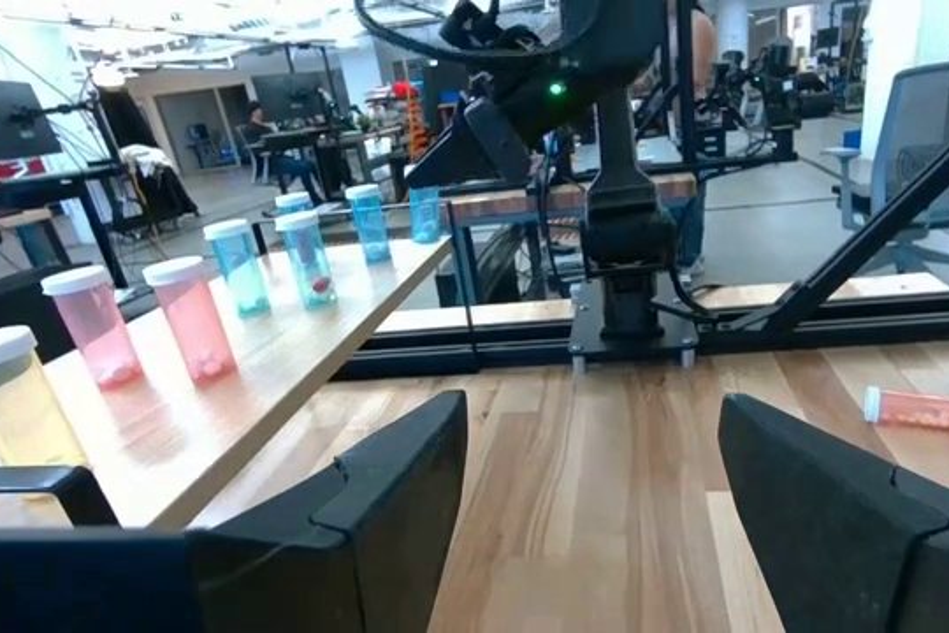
Someone directly in front of the camera, looking back at it, wants to face the white cap near [83, 278]. Should they turn left or right?
A. right
B. left
A. right
If this image is rotated 90 degrees counterclockwise, would the white cap near [83, 278] end up below or above the gripper?
A. below
B. above
A. below
Which of the pink-red medicine bottle near [891, 407] or the white cap near [83, 278] survives longer if the picture is cropped upward from its bottom?
A. the white cap
B. the pink-red medicine bottle
A. the white cap
